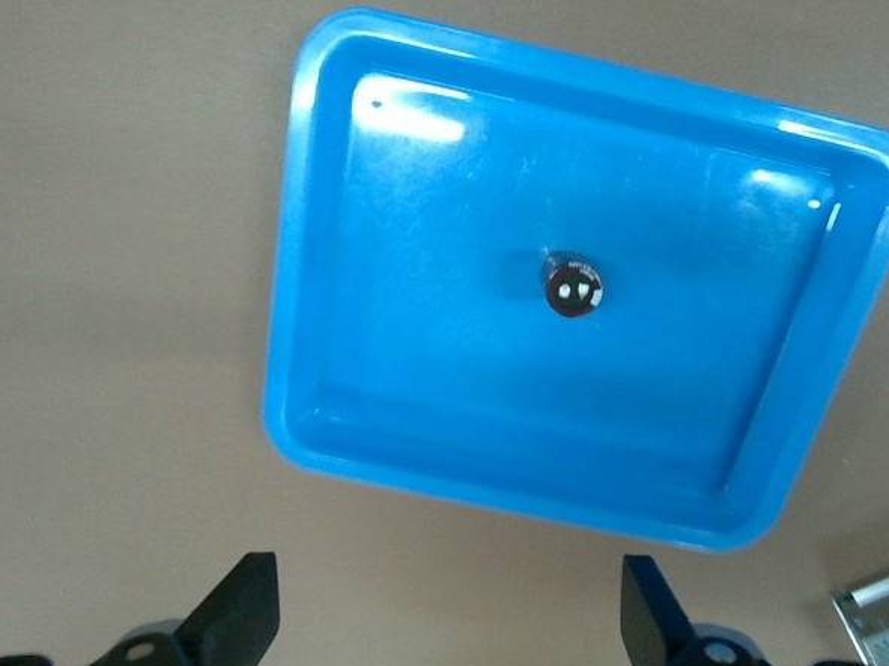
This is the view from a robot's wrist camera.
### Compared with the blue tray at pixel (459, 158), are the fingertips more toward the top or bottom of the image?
Bottom.

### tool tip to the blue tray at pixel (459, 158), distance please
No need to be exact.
About 0.25 metres.

